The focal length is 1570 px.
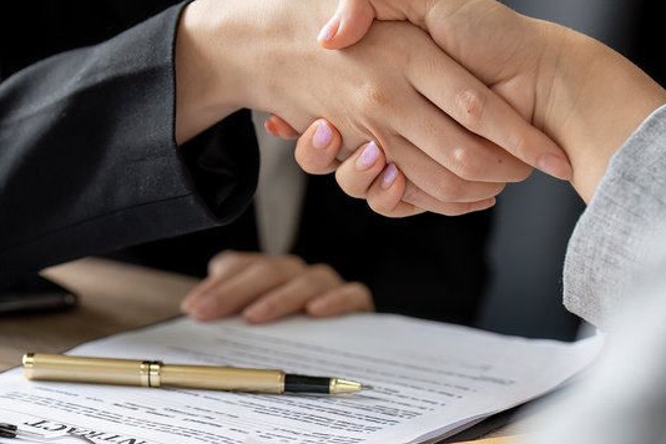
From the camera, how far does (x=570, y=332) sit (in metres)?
1.46

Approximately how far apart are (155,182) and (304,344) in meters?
0.14

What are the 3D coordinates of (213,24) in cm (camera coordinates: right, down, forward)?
(-7, -12, 96)

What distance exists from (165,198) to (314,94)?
114 mm

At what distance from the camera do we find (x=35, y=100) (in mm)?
1021

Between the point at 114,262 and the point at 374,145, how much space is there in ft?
1.17

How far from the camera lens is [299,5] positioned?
96 centimetres

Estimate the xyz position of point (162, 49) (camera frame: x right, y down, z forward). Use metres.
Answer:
(-0.10, -0.11, 0.96)

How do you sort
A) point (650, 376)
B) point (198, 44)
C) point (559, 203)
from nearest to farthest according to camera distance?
point (650, 376)
point (198, 44)
point (559, 203)

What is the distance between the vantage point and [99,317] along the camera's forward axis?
1.08 meters

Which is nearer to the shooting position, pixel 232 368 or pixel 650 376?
pixel 650 376

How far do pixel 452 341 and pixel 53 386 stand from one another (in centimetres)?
27

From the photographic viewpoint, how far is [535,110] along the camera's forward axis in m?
0.94

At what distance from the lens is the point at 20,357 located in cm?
97

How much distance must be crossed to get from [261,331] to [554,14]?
615 mm

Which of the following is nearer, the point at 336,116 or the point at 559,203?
the point at 336,116

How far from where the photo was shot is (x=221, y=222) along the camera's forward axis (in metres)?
1.01

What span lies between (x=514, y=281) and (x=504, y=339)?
0.53 m

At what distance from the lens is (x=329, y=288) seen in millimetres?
1113

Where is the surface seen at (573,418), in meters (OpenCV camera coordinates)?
(0.06, 0.05, 0.39)

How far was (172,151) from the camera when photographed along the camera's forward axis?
38.0 inches

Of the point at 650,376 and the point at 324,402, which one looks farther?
the point at 324,402

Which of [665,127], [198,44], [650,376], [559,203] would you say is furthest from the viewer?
[559,203]
